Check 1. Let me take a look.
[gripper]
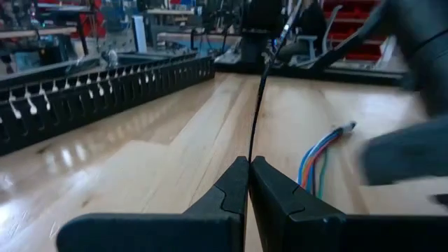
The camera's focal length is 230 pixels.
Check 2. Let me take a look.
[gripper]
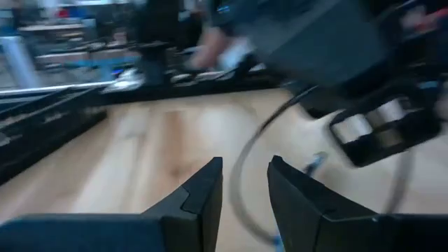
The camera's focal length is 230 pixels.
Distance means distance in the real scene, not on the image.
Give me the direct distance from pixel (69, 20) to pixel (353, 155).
It's about 409.1 cm.
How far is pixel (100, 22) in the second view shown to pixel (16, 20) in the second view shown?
Looks like 246.8 cm.
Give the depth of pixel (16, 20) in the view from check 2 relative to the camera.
307.1 cm or so.
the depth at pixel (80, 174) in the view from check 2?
It's 21.4 cm away.
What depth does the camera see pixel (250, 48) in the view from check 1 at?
About 49.0 cm.
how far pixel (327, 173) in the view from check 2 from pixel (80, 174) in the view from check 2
It's about 22.9 cm.
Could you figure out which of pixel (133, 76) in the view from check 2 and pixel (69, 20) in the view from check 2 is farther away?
Probably pixel (69, 20) in the view from check 2.
